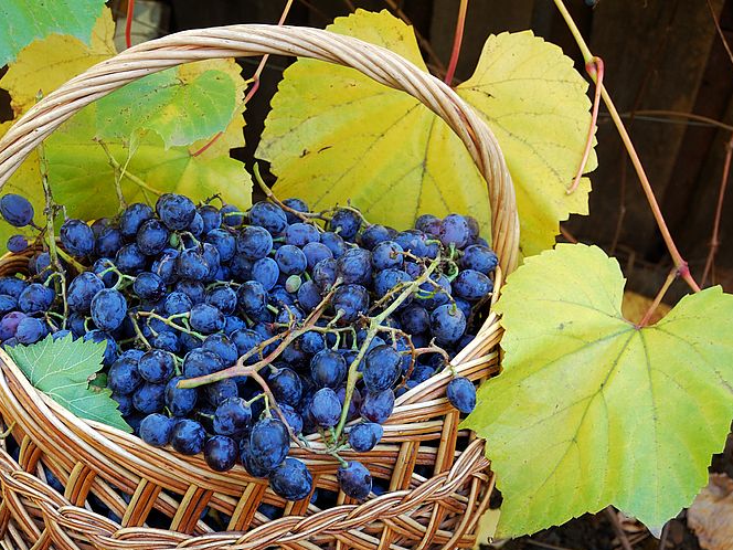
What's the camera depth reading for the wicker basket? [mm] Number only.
718
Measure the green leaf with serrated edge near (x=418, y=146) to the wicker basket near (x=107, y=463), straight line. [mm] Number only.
307
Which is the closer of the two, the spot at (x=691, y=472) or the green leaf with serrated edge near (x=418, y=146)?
spot at (x=691, y=472)
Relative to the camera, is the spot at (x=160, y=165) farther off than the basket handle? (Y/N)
Y
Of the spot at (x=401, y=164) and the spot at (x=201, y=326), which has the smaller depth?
spot at (x=201, y=326)
